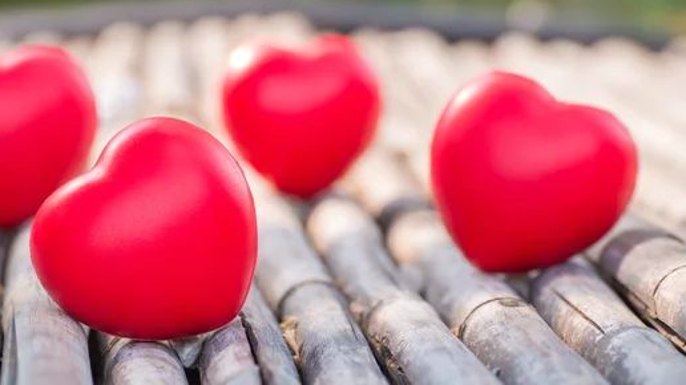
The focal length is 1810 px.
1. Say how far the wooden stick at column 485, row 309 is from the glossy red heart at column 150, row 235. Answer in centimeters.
11.8
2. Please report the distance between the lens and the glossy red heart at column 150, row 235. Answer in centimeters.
56.6
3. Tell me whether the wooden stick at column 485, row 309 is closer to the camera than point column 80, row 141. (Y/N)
Y.
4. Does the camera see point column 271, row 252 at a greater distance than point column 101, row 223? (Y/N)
Y.
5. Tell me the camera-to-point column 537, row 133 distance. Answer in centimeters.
63.3
